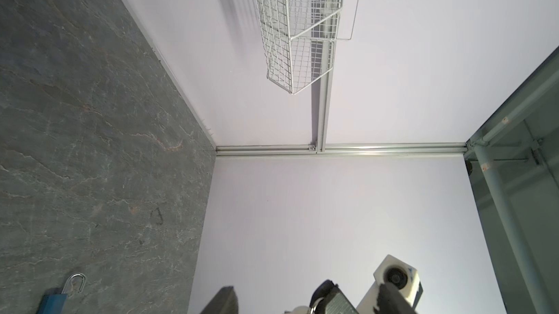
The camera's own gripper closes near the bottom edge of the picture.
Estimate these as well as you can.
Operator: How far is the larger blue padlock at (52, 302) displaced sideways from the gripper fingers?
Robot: left by 30.6 cm
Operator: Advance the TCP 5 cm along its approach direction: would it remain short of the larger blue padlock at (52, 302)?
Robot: yes
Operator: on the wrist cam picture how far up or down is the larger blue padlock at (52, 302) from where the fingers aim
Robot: down by 17.9 cm
